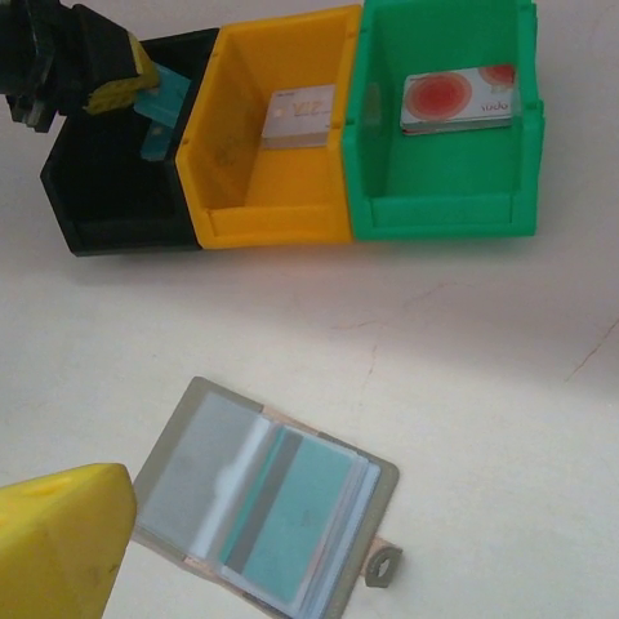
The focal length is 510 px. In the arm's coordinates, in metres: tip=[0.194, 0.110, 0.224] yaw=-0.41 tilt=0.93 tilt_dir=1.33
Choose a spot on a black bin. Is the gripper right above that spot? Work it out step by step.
Black bin: pixel (115, 223)
Spot straight below the gripper: (467, 532)
Offset right in the image ~ -0.252 m
Offset up in the image ~ 0.219 m
Image right, in the arm's axes = (cos(yaw), sin(yaw)) = (cos(-0.41), sin(-0.41)) = (0.917, -0.399)
Image up, in the arm's axes = (-sin(yaw), cos(yaw)) = (0.399, 0.917)
Move = offset right * image right + offset up * image up = -0.252 * (0.917, -0.399) + 0.219 * (0.399, 0.917) = (-0.144, 0.301) m
Goal = tip + move = (0.194, 0.110) + (-0.144, 0.301) = (0.050, 0.411) m
Length of the move = sqrt((-0.144)**2 + 0.301**2) = 0.334 m
Lined up (within 0.02 m)? 0.334 >= 0.02, so no
